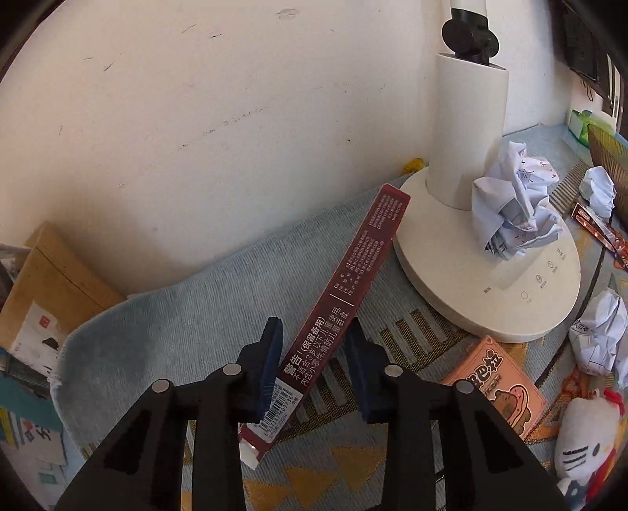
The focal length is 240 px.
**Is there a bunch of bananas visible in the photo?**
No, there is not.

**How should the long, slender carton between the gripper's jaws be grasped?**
Gently across its narrow width, without crushing it.

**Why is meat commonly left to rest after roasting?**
To help it retain its juices when carved.

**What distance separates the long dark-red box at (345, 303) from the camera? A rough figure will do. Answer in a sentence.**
The camera is 11 cm from the long dark-red box at (345, 303).

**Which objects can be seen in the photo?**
Cartons, crumpled paper, a white stand, a plush toy, a basket and a cloth.

